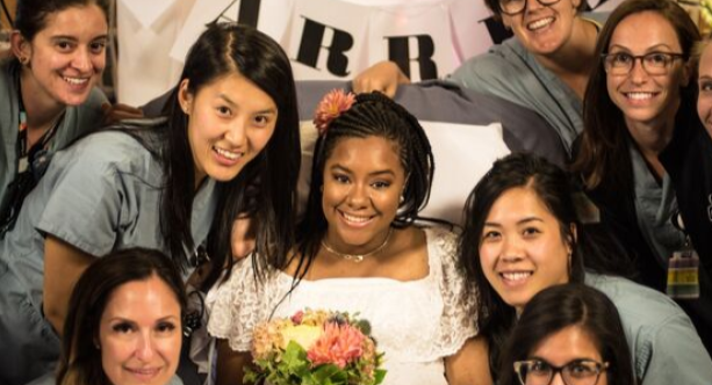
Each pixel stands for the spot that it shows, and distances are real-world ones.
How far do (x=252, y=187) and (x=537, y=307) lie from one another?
85 cm

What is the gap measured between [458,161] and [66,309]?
3.94ft

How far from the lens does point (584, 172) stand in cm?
310

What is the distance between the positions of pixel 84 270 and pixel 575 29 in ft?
5.38

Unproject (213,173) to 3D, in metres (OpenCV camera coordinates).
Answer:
(-0.34, -0.05, 2.67)

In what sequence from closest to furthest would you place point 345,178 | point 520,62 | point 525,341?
point 525,341 → point 345,178 → point 520,62

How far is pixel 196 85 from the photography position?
8.79 feet

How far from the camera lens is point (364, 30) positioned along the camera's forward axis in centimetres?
397

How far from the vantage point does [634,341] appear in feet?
8.38

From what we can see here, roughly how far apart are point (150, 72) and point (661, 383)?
2.13 m

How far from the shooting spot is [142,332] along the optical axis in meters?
2.37

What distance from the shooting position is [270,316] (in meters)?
2.82

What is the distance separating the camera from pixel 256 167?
2.82 meters

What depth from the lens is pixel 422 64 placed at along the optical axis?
13.2 ft

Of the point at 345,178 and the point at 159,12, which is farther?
the point at 159,12

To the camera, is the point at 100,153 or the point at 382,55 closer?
the point at 100,153

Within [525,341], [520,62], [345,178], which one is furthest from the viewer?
[520,62]

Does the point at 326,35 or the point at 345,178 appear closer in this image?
the point at 345,178

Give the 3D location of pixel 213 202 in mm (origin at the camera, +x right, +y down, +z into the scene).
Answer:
(-358, 25, 2847)

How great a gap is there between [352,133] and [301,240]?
1.08 ft

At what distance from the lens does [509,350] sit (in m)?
2.39

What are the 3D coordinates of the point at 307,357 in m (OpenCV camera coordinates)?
(-0.11, 0.36, 2.46)

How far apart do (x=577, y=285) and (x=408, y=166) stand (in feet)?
2.02
